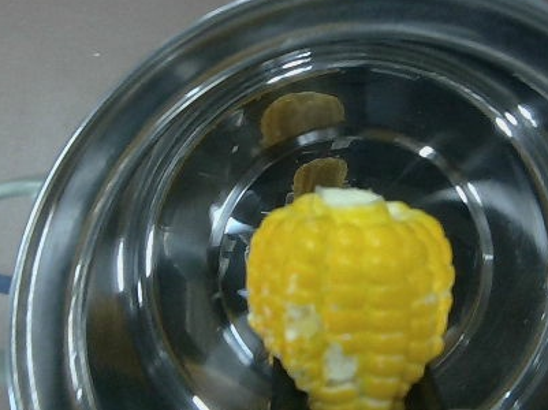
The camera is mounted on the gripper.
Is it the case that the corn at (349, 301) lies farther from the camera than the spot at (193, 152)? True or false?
False.
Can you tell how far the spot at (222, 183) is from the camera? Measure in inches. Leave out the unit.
11.5
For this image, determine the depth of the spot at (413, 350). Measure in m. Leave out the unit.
0.136
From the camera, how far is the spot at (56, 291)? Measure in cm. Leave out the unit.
22.1
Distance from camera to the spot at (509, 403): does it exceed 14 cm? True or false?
True.
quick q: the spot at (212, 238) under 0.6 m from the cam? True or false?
True.
